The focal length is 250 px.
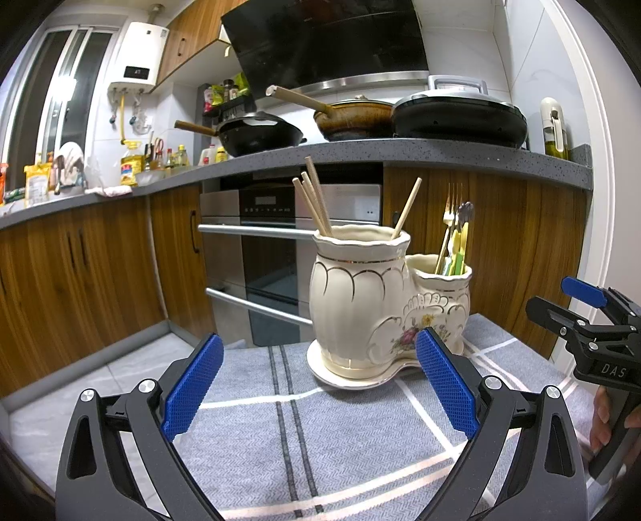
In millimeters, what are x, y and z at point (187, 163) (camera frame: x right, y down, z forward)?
(-853, -648, 1320)

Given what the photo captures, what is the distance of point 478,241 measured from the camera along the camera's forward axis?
387 mm

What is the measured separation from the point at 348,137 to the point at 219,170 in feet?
1.266

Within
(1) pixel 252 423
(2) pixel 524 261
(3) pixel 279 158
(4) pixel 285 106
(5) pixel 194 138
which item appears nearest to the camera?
(1) pixel 252 423

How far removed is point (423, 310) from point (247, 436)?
0.191m

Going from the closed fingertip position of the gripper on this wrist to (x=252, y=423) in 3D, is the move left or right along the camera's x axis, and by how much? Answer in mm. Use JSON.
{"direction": "left", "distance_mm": 61}

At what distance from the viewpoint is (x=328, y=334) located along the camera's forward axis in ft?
0.675

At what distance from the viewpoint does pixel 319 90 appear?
0.932 m

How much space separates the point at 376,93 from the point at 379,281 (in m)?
1.059

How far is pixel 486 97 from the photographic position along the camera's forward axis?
0.271m

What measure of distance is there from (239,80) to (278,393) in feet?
4.924

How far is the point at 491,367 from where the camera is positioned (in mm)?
231

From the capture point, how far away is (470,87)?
13.80 inches

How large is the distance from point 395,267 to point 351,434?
0.146 m

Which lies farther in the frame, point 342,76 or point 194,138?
point 194,138

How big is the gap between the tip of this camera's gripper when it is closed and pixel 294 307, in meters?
0.518

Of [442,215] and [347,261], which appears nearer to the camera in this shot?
[347,261]

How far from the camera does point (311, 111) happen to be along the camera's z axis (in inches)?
41.27

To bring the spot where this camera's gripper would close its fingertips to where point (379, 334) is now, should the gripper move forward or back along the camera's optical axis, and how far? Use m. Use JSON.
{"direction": "forward", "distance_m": 0.060}

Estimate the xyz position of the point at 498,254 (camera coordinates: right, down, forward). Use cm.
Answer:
(32.8, -1.9, 37.1)

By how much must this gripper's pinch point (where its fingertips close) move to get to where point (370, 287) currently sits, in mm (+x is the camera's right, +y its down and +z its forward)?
(38, -18, 52)

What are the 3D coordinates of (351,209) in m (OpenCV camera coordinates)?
(0.063, -0.113, 0.494)

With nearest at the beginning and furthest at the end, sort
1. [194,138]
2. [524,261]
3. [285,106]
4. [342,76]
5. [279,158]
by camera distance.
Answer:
[524,261], [279,158], [342,76], [285,106], [194,138]

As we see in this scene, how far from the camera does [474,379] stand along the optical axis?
0.068m

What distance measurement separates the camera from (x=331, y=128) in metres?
0.674

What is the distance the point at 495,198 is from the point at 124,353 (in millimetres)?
1493

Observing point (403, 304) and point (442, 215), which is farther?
point (442, 215)
